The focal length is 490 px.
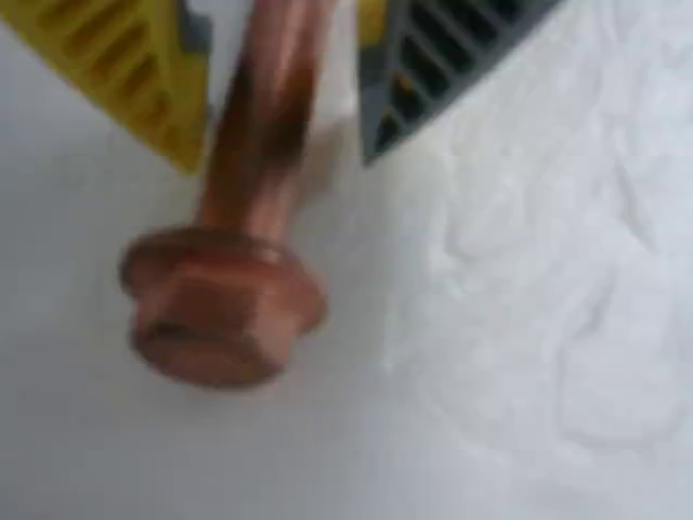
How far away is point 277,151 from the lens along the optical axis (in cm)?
10.5

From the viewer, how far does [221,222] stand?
102 millimetres

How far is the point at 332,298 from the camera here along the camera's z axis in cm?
12.3

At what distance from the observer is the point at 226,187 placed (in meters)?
0.103

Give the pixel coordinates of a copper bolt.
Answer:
(222,303)

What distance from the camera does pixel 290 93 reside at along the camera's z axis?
0.106 metres
